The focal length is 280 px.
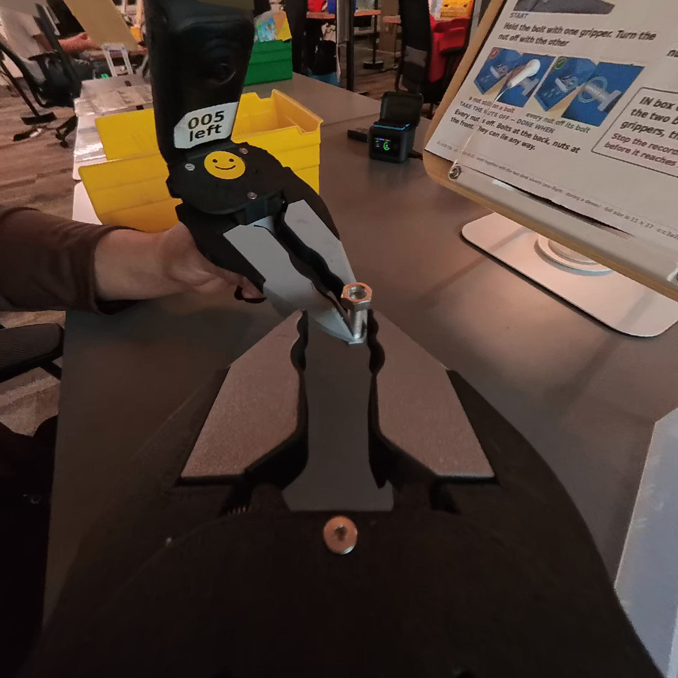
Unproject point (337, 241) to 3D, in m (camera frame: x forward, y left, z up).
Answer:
(0.194, 0.001, 0.066)

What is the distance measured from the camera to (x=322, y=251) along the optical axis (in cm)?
18.8

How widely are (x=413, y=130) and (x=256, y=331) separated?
46.7 centimetres

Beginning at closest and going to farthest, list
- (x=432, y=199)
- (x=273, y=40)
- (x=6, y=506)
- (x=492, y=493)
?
1. (x=492, y=493)
2. (x=6, y=506)
3. (x=432, y=199)
4. (x=273, y=40)

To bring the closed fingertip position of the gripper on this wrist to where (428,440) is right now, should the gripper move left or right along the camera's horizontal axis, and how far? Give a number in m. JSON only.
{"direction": "right", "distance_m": 0.023}

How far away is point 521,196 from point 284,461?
0.904 ft

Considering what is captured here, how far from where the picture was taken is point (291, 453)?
0.070 m

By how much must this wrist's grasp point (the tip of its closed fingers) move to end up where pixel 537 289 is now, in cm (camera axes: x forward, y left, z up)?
(14.7, -21.0, 3.9)

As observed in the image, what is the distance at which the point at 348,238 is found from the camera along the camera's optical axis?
0.377 m

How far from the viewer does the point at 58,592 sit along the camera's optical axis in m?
0.161

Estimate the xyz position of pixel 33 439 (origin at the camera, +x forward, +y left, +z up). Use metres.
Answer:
(0.308, 0.331, -0.109)

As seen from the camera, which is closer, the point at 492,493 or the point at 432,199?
the point at 492,493

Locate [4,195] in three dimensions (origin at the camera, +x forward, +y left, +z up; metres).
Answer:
(2.334, 2.746, 1.181)

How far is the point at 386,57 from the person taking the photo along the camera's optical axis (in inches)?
192.30

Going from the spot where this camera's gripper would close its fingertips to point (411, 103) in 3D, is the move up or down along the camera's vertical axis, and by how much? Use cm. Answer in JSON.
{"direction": "up", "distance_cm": 39.5}

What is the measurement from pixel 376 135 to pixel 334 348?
1.472 ft

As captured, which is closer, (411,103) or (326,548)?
(326,548)

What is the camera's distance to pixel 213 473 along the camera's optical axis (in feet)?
0.208

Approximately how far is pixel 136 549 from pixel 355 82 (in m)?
5.510

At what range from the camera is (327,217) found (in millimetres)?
201

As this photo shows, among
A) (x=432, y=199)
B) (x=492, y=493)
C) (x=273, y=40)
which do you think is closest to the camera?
(x=492, y=493)

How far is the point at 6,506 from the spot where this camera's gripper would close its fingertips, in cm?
32.2

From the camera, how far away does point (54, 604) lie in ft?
0.519

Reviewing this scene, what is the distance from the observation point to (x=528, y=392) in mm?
227

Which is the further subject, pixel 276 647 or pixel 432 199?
pixel 432 199

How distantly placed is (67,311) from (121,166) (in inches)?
6.61

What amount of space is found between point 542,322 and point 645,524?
0.544 ft
